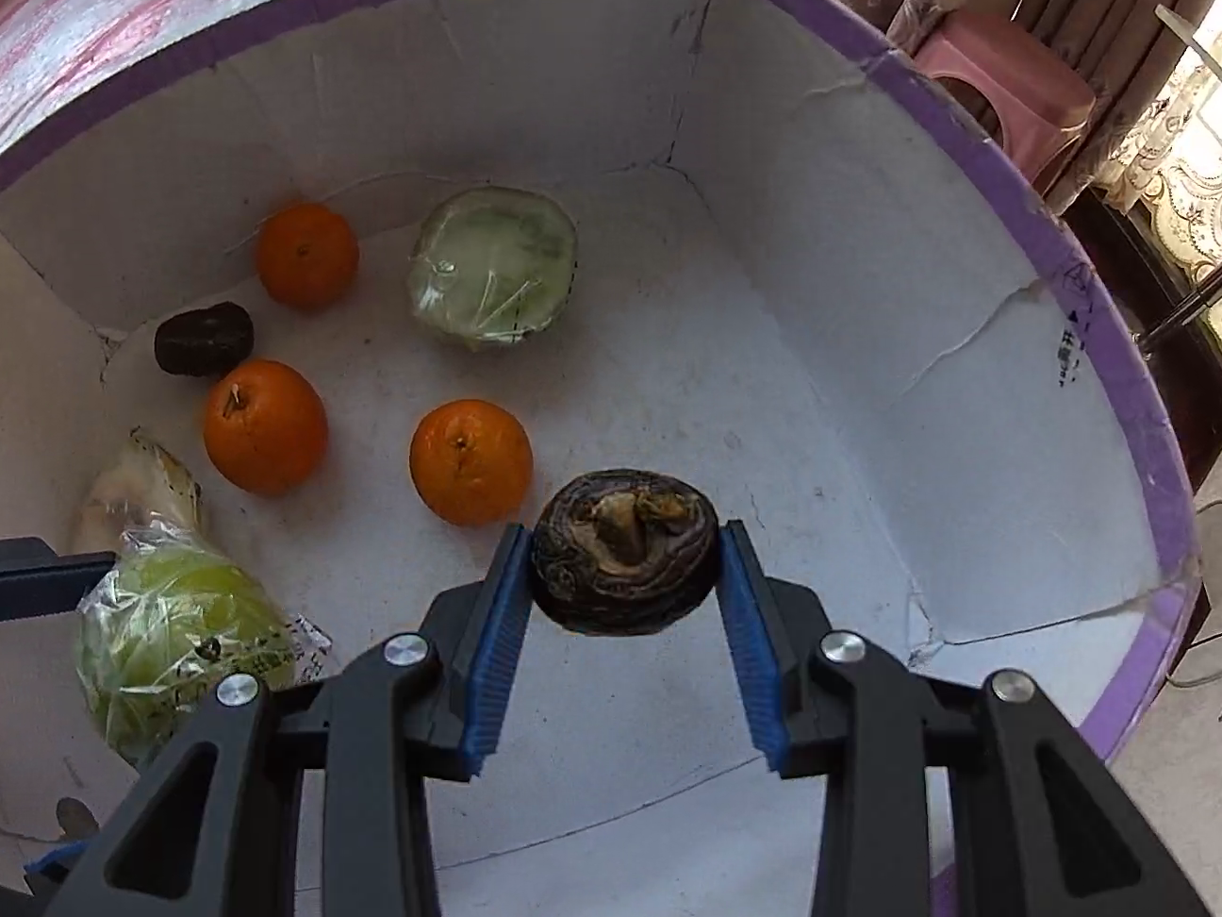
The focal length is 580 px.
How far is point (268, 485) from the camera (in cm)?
15.4
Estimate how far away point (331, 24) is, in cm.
13.8
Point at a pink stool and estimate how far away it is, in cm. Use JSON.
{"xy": [1041, 102], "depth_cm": 61.6}
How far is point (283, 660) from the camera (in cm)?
9.6
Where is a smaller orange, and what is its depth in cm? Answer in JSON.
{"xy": [470, 451], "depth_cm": 15.5}
